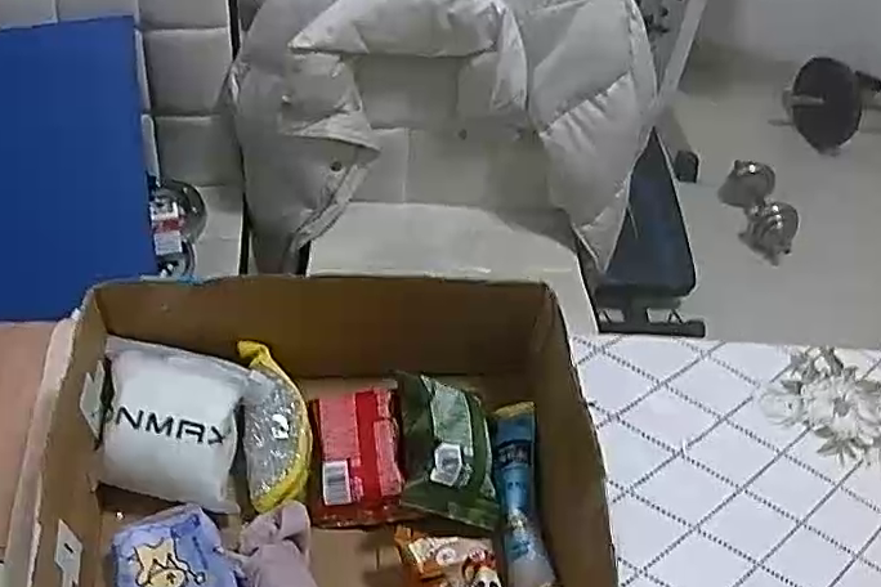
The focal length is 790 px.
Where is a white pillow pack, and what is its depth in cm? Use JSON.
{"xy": [173, 416], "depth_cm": 51.6}
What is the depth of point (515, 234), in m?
1.128
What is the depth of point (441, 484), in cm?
50.8
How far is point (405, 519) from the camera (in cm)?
54.0
